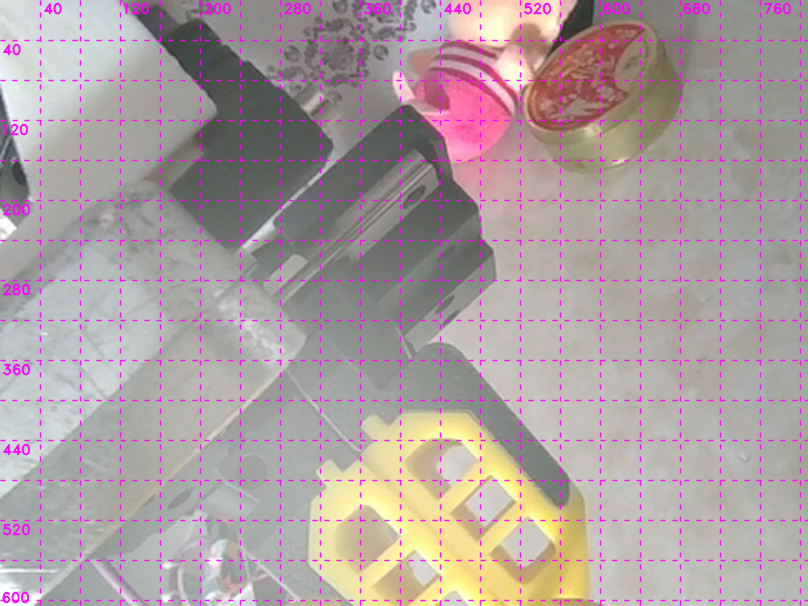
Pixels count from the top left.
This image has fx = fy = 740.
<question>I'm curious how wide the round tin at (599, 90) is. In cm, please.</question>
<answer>It's about 9.2 centimeters across.</answer>
